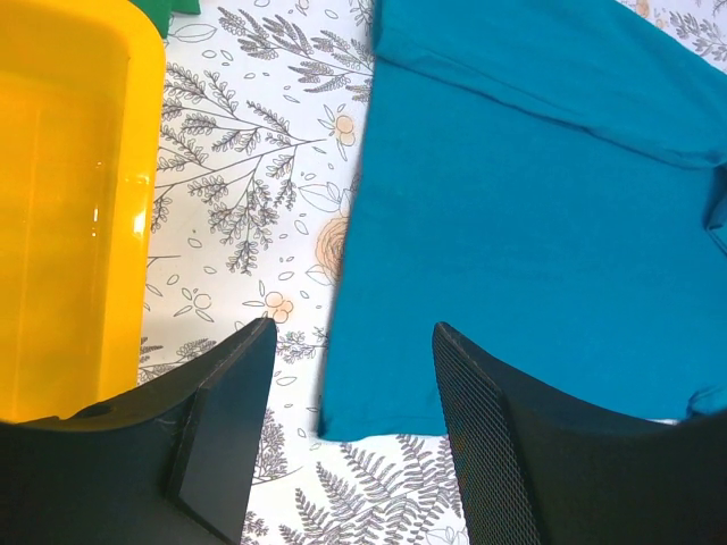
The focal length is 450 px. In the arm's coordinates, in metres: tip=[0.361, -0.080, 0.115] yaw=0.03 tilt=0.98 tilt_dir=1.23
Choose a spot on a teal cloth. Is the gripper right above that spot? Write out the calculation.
Teal cloth: pixel (546, 142)
Spot straight below the gripper: (265, 311)
Offset right in the picture: about 0.205 m
Offset up in the picture: about 0.116 m
Picture right, in the arm's axes = (cos(yaw), sin(yaw)) = (cos(0.03), sin(0.03)) = (1.000, 0.030)
Picture up, in the arm's axes = (-sin(yaw), cos(yaw)) = (-0.030, 1.000)
Move = offset right * picture right + offset up * picture up = 0.205 * (1.000, 0.030) + 0.116 * (-0.030, 1.000) = (0.202, 0.122) m
Goal = tip + move = (0.361, -0.080) + (0.202, 0.122) = (0.563, 0.042) m
Distance to move = sqrt(0.202^2 + 0.122^2) = 0.236 m
Lined up (within 0.02 m)? 0.236 >= 0.02, so no
